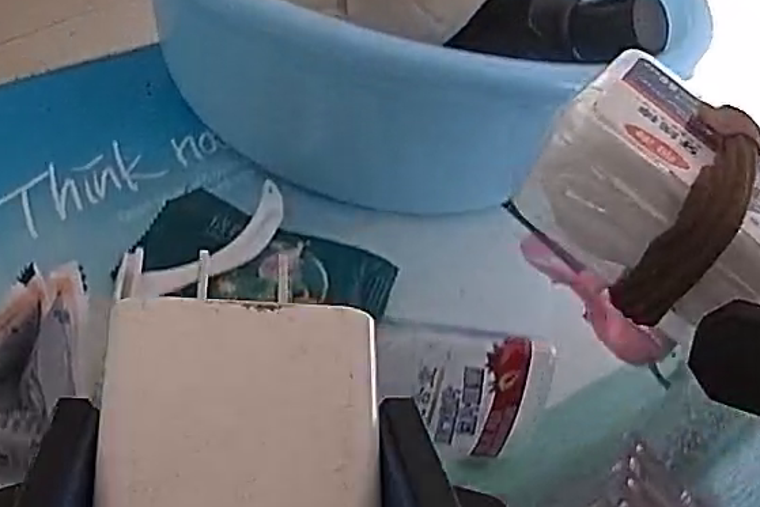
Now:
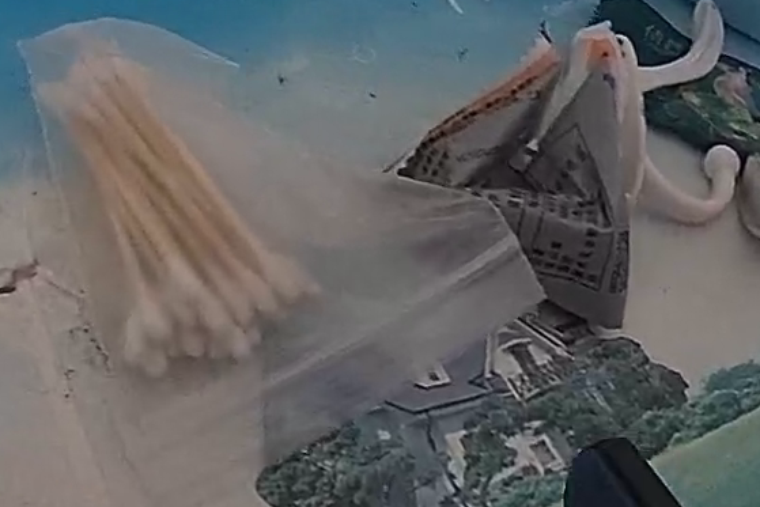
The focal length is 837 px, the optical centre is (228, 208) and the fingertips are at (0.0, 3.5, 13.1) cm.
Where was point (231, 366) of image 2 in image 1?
out of view
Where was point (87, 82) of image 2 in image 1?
out of view
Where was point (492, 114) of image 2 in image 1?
out of view
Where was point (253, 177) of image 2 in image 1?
out of view
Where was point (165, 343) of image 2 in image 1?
out of view
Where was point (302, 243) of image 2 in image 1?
out of view
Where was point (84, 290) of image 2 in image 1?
out of view
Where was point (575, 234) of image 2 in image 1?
[22, 444]
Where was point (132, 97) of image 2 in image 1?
out of view
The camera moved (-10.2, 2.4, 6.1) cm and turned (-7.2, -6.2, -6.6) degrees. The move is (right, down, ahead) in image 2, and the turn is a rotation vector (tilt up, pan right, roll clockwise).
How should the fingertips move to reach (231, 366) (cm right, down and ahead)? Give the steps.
Match in image 1: out of view, so can't triangulate
Estimated depth ≈ 15.2 cm
Right of the camera = (x - centre x) × depth / focal length = (231 - 228) × 15.2 / 837 = 0.1 cm
Down from the camera = (y - centre y) × depth / focal length = (366 - 208) × 15.2 / 837 = 2.9 cm
Offset = (right, down, depth) - fingertips = (0.1, 2.9, 15.2) - (0.0, 3.5, 13.1) = (0.1, -0.6, 2.1) cm
Would the fingertips close on that exact spot? no
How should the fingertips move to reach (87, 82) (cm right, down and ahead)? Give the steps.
Match in image 1: out of view, so can't triangulate
Estimated depth ≈ 16.4 cm
Right of the camera = (x - centre x) × depth / focal length = (87 - 228) × 16.4 / 837 = -2.8 cm
Down from the camera = (y - centre y) × depth / focal length = (82 - 208) × 16.4 / 837 = -2.5 cm
Offset = (right, down, depth) - fingertips = (-2.8, -2.5, 16.4) - (0.0, 3.5, 13.1) = (-2.8, -6.0, 3.3) cm
Would the fingertips close on that exact spot? no
